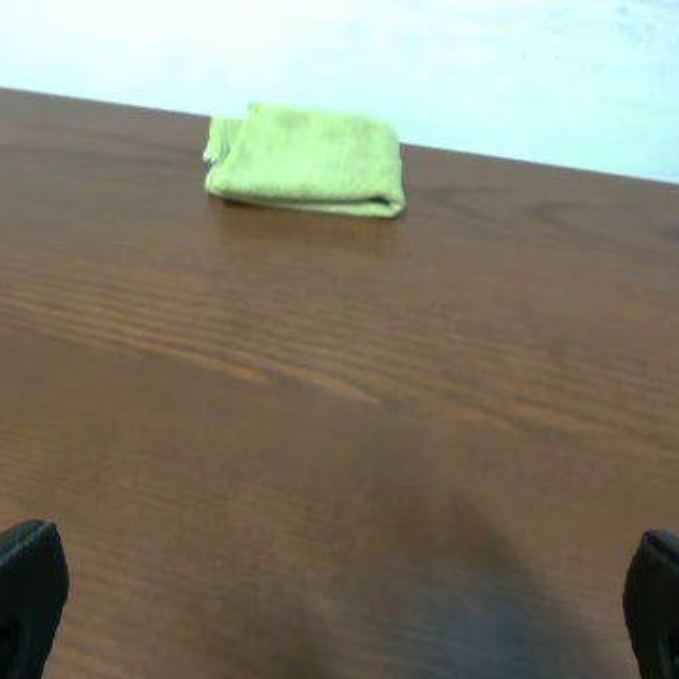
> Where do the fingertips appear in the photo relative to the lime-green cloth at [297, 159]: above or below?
below
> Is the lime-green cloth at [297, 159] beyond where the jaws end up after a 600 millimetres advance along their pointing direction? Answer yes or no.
no
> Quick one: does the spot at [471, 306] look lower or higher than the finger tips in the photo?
higher
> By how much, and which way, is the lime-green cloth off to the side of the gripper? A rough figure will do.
35 millimetres to the left
